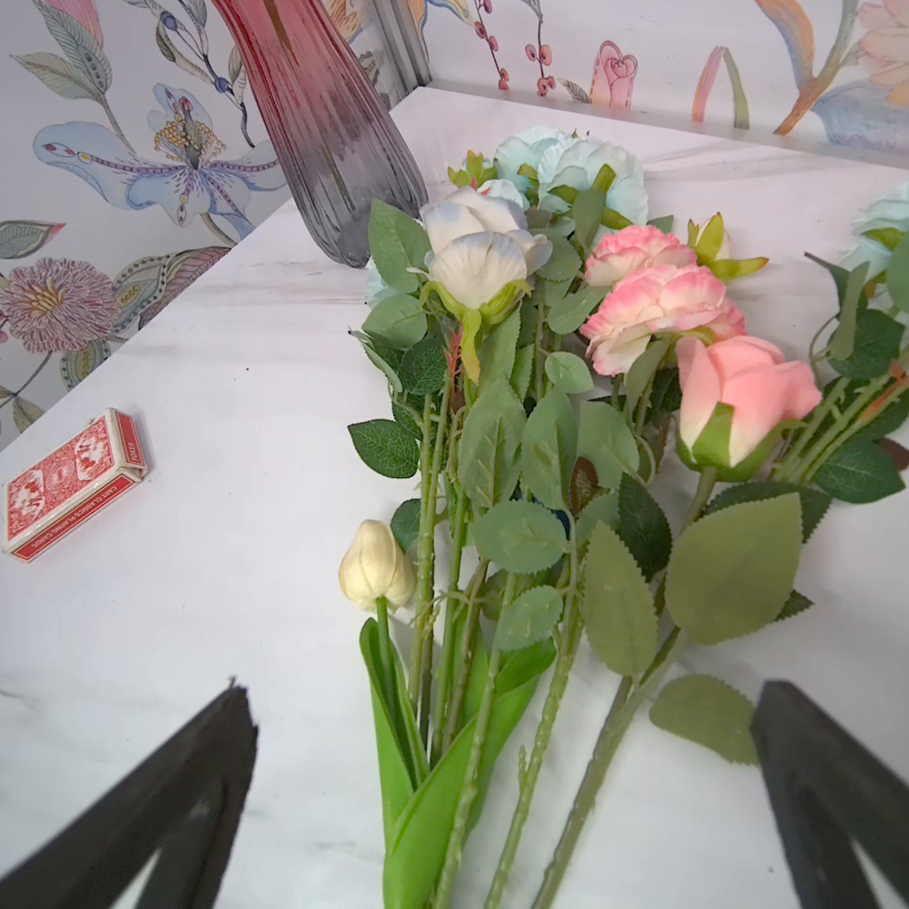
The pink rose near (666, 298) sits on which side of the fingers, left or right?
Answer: Right
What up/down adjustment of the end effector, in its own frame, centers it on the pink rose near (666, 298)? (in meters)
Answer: Up 0.036 meters
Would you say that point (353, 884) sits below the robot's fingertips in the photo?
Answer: Yes
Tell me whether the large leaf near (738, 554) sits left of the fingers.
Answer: No
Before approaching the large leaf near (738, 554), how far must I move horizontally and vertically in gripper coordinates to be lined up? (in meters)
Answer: Right 0.096 meters, down 0.046 meters
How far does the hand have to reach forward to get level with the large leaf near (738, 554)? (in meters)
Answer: 0.106 meters
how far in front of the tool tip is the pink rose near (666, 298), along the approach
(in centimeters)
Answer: 17.5 centimeters
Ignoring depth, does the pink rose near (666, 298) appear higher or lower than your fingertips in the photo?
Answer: Higher
